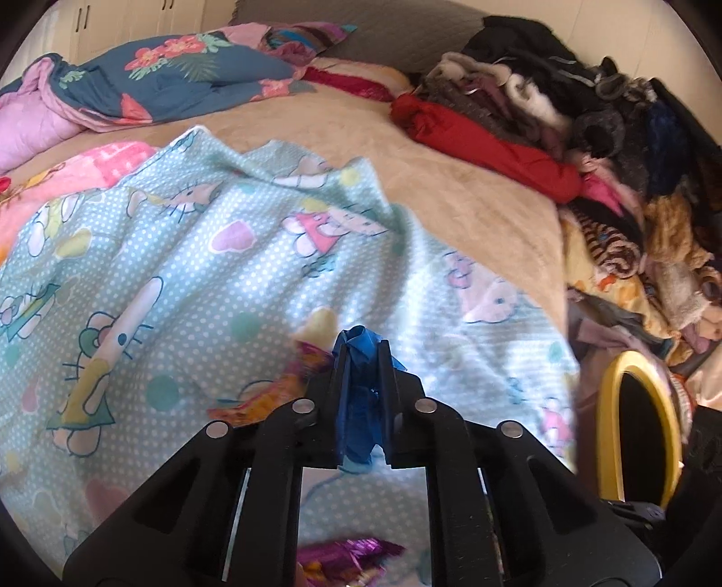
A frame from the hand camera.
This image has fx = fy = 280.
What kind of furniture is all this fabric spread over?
It looks like a bed.

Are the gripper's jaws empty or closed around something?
They are closed around something blue and crumpled.

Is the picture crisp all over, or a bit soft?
A bit soft and blurry.

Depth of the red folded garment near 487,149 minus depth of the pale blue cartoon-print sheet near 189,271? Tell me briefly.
The red folded garment near 487,149 is farther by 35.2 centimeters.

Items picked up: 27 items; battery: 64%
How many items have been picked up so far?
27 items

